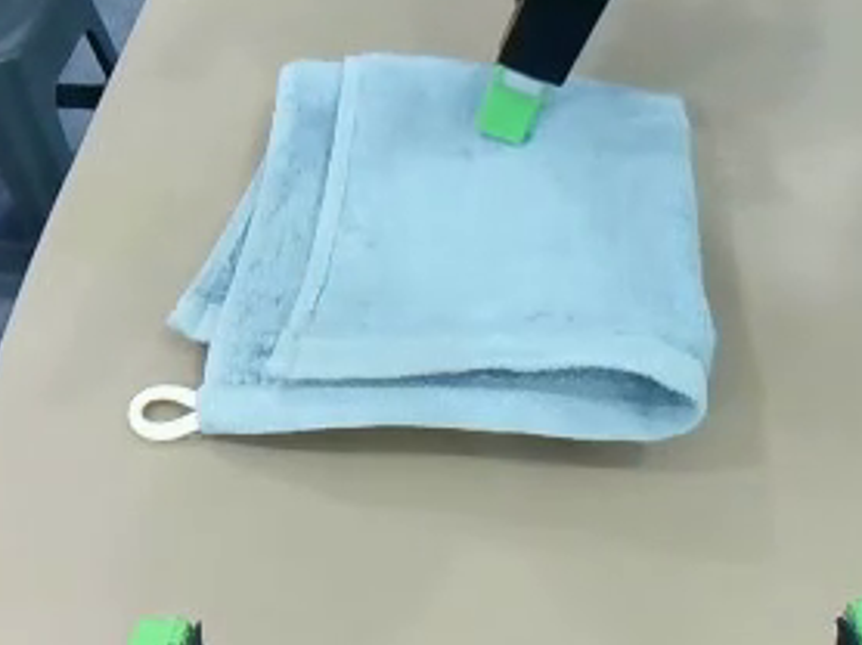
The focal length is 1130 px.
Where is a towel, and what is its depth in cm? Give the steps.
Pixel: (417, 271)
Edges: (220, 243), (700, 253)
Span in the image = √((700 − 220)² + (253 − 243)²) = 480 px
True span ≈ 19.5 cm
Distance = focal length × true span ÷ span in the image = 1130 × 19.5 ÷ 480 = 45.9 cm
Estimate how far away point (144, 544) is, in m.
0.374
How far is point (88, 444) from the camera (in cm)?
39.6
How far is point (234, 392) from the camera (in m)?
0.407
